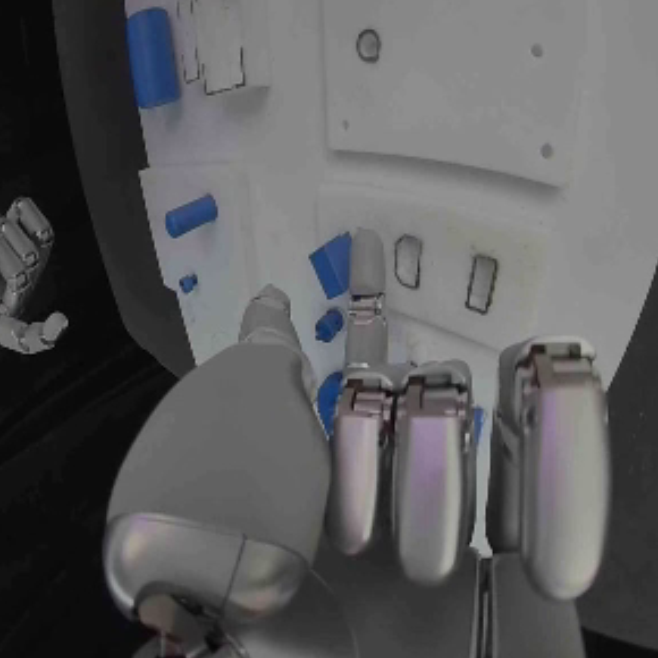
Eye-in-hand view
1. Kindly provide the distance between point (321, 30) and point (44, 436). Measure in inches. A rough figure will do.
Looks like 53 in.
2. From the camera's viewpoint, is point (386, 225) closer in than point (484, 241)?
no
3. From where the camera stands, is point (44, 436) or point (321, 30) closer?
That's point (321, 30).
